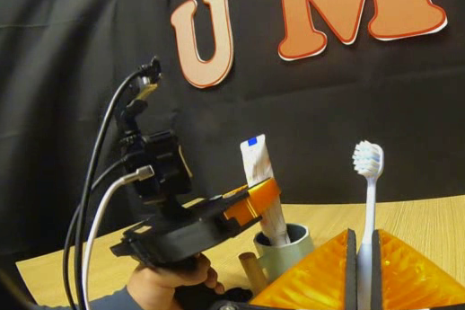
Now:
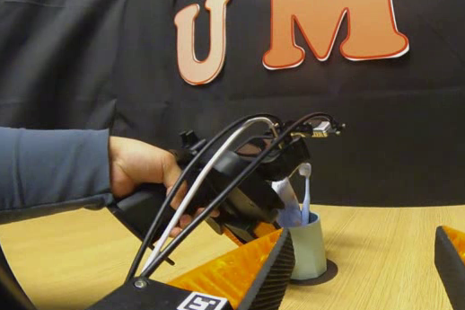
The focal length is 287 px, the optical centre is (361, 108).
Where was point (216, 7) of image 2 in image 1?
[216, 0]
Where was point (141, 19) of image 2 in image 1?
[134, 25]
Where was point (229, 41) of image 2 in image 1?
[236, 35]
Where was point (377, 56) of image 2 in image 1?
[412, 33]
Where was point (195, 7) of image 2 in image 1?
[192, 3]
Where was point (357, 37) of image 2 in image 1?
[387, 13]
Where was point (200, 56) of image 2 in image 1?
[205, 55]
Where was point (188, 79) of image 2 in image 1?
[194, 82]
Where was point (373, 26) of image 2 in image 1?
[404, 0]
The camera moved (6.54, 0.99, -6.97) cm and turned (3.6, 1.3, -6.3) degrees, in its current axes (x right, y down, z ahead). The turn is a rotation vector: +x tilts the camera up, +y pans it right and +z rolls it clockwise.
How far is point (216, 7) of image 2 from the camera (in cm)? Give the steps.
In image 1: (216, 0)
Lens distortion: too large to triangulate
Depth by eye ≈ 74.6 cm
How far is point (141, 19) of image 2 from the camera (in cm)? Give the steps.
In image 1: (134, 25)
Lens distortion: too large to triangulate
Depth by eye ≈ 83.5 cm
